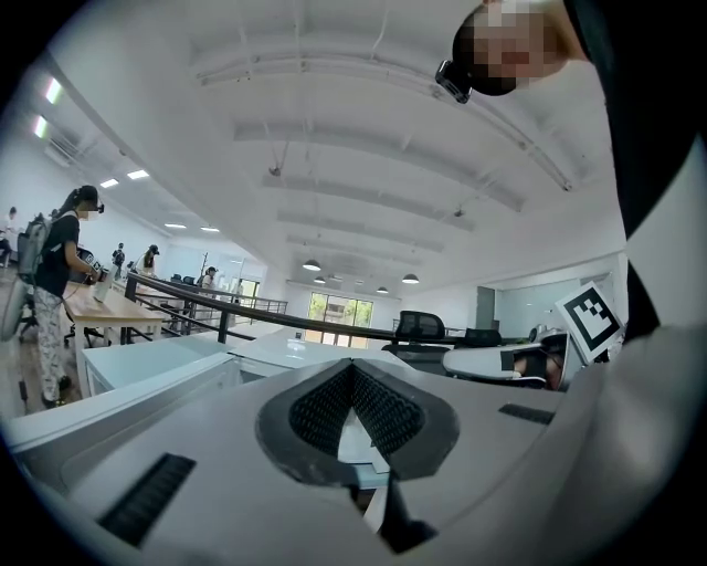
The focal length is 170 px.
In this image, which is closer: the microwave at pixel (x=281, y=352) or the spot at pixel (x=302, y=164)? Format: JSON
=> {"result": "microwave at pixel (x=281, y=352)"}
